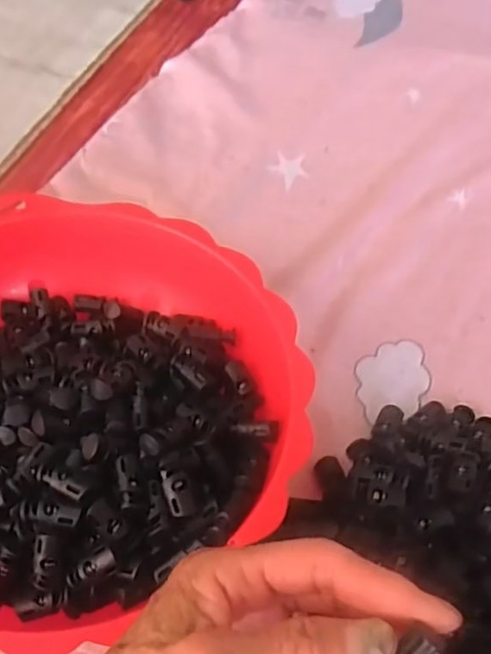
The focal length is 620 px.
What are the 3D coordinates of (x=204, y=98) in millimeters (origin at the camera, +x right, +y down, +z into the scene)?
(-38, -173, 547)

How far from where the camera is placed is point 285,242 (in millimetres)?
463

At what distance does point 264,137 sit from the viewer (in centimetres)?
53.2

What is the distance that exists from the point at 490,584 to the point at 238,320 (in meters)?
0.18

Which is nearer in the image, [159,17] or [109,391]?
[109,391]

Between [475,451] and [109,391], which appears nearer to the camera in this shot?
[109,391]

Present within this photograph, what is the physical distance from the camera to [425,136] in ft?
1.80

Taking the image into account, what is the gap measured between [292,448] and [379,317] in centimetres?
16.5

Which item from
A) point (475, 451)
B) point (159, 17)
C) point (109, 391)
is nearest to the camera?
point (109, 391)

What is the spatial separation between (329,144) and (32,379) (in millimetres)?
326

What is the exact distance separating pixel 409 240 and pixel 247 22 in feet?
0.88

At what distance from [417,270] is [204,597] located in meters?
0.32

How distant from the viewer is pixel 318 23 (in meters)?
0.63

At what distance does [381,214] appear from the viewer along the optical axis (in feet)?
1.61

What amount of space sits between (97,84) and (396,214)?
0.897ft

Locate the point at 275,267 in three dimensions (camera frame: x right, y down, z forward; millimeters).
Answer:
(17, -34, 445)

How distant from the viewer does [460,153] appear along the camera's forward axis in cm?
53.7

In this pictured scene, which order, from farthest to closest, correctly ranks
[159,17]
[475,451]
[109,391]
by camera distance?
[159,17] > [475,451] > [109,391]

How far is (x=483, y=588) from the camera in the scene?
27.5cm

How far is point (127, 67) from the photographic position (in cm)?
58.2

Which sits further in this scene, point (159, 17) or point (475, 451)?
point (159, 17)

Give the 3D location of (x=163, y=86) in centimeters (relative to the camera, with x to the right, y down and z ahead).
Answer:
(-7.1, -18.5, 54.9)

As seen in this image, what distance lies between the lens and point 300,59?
0.59 m
